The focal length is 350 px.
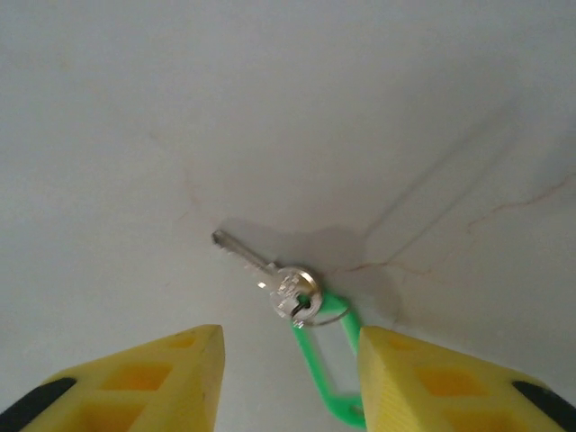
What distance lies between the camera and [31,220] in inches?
6.14

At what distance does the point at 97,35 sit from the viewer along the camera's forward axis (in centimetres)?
11.6

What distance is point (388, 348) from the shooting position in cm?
7.7

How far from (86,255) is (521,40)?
6.38 inches

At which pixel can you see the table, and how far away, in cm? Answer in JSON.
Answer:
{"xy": [270, 108], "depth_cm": 10.0}

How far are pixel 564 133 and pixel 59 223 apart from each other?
0.571 ft

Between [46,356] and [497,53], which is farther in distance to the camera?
[46,356]

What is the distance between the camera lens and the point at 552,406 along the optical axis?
0.188 ft

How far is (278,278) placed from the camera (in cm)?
11.4

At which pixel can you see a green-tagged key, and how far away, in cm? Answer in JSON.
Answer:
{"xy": [274, 280], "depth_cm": 11.5}

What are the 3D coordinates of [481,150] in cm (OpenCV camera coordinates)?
(4.6, -1.5, 8.3)

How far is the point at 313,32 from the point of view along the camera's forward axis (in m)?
0.09

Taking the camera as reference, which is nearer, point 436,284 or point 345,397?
point 436,284

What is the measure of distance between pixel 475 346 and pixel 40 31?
0.17 meters

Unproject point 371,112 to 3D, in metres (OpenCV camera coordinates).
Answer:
(0.022, -0.027, 0.090)

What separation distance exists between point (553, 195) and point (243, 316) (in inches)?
3.80

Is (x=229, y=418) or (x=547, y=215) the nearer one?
(x=547, y=215)

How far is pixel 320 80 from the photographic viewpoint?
0.09 metres

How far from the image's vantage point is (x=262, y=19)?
95mm
